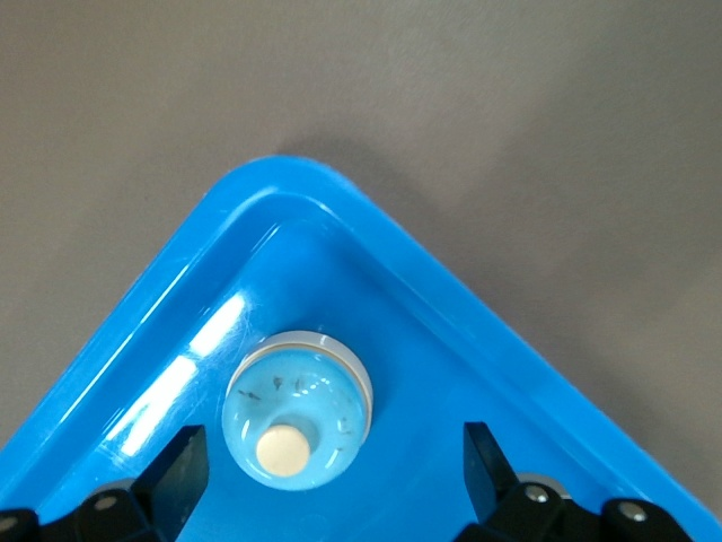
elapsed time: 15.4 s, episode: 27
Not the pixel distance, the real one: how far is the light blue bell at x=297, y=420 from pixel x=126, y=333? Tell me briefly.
Straight line: 7 cm.
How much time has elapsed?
15.4 s
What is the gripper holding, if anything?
Nothing
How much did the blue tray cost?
I can't tell the tray's price from a photo.
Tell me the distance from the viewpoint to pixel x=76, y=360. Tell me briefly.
About 17 cm from the camera.
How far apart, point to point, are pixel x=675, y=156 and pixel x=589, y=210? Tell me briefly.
roughly 4 cm
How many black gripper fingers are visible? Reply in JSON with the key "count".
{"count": 2}
